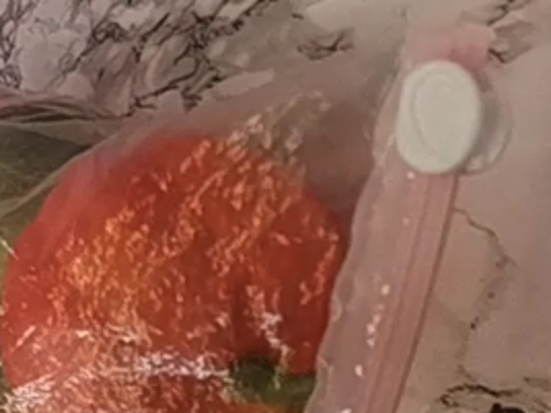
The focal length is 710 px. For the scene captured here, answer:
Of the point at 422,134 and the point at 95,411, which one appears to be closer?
the point at 422,134

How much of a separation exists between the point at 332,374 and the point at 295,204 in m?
0.038

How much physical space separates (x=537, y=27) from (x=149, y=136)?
3.31 inches

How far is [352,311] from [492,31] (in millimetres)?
74

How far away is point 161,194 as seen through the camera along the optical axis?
0.130m

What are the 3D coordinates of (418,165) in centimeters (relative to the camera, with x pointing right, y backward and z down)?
(2.0, -9.7, -0.6)

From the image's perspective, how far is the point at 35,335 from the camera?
0.131 metres

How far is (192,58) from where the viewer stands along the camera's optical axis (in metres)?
0.242

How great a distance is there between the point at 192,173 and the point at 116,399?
45mm

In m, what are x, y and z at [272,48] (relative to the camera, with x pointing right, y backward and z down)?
(-0.001, -0.206, -0.047)

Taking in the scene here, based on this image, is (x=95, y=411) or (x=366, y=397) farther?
(x=95, y=411)

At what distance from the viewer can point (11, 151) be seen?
18.0 centimetres

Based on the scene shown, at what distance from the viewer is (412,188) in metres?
0.100

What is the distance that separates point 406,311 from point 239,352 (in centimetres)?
3.9

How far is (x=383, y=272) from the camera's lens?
104 millimetres

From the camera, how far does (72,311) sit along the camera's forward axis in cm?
12.6

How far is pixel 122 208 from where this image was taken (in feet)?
0.421

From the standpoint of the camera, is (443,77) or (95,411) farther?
(95,411)

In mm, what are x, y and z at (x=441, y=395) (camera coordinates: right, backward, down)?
(36, -152, 43)

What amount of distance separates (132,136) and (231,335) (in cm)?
4.8

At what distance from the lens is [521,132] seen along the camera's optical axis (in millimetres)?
139
